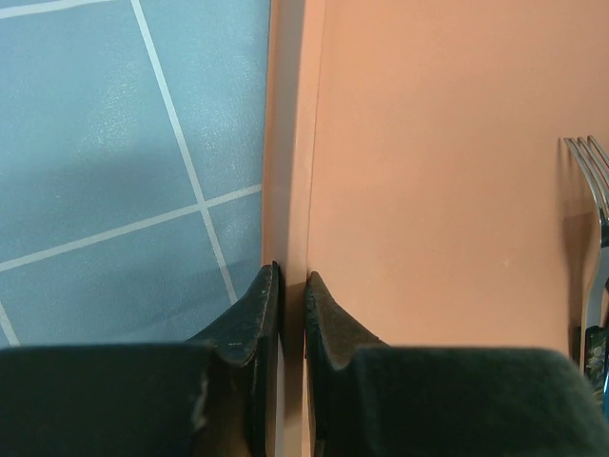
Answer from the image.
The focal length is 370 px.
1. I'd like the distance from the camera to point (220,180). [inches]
~6 in
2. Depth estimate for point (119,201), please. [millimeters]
~144 mm
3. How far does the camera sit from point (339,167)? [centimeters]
~16 cm
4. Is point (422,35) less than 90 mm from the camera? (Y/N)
N
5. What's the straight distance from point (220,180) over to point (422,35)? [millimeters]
~108 mm
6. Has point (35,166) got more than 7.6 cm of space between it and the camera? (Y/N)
Y
